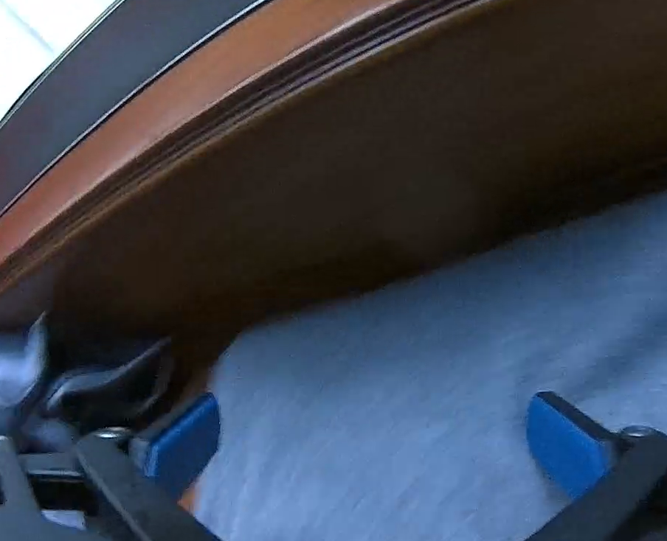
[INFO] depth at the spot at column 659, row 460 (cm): 7.9
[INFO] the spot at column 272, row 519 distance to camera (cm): 16.8
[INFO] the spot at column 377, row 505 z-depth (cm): 14.9
